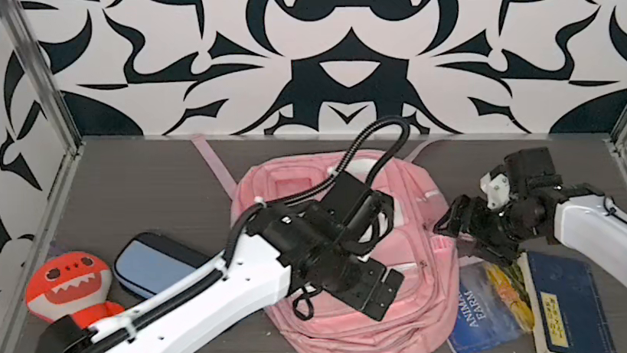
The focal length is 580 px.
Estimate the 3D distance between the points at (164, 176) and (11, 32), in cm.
38.0
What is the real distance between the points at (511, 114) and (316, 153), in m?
0.448
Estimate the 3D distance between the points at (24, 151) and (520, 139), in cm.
102.4
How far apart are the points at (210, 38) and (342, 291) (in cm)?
61.5
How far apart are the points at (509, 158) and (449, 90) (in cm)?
41.3
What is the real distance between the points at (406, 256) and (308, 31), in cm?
46.3
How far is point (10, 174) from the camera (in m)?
1.060
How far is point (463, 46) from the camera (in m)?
1.123
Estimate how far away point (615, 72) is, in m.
1.161
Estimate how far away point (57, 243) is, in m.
1.095
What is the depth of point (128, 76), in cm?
117.0
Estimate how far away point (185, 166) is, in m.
1.219
